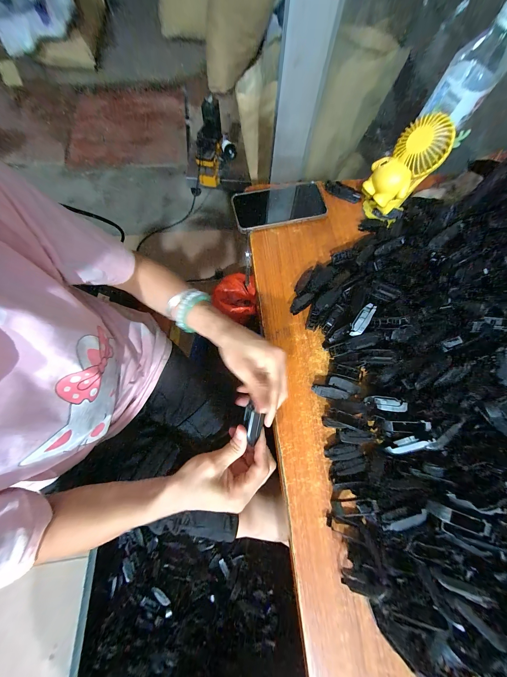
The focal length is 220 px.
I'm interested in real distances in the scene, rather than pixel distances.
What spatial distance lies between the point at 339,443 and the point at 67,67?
7.858 ft

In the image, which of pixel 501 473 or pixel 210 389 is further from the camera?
pixel 210 389

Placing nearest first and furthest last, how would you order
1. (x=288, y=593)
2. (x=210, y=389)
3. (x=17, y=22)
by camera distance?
1. (x=210, y=389)
2. (x=288, y=593)
3. (x=17, y=22)

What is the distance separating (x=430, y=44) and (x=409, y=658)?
0.970 metres

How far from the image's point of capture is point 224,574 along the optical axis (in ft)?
1.867

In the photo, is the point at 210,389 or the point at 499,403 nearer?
the point at 499,403

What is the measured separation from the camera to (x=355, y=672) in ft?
0.784

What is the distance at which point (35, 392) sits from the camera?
0.212m

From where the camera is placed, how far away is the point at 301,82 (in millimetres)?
543

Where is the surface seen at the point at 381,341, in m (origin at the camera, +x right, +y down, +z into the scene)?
(0.178, 0.004, 0.299)

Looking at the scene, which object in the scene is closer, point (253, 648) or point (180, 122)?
point (253, 648)

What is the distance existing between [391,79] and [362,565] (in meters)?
0.934

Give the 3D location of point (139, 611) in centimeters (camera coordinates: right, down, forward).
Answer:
(-26.5, 63.2, 50.1)

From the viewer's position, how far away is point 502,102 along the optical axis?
64.6cm

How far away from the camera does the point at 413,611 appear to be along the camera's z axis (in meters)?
0.228

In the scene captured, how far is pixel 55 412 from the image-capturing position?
0.227 meters

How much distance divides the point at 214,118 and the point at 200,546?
151.8 centimetres

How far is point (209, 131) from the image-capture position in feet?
3.045

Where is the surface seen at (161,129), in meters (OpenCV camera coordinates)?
(-0.541, -1.228, 1.271)

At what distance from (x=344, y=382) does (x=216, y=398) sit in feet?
0.895

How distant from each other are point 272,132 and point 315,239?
1.167 ft

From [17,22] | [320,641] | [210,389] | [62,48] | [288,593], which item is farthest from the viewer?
[62,48]

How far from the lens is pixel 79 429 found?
26.4 centimetres
